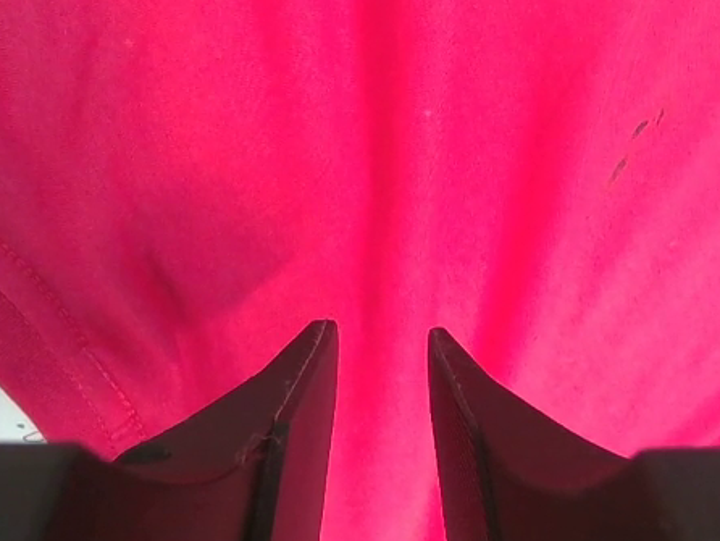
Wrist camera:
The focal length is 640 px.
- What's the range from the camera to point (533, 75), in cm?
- approximately 18.0 centimeters
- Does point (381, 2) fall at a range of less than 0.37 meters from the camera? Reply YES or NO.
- YES
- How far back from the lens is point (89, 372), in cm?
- approximately 18.7 centimeters
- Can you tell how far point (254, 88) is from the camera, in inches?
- approximately 6.5 inches
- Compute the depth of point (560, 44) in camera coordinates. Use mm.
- approximately 178 millimeters
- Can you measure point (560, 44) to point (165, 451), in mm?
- approximately 156 millimeters
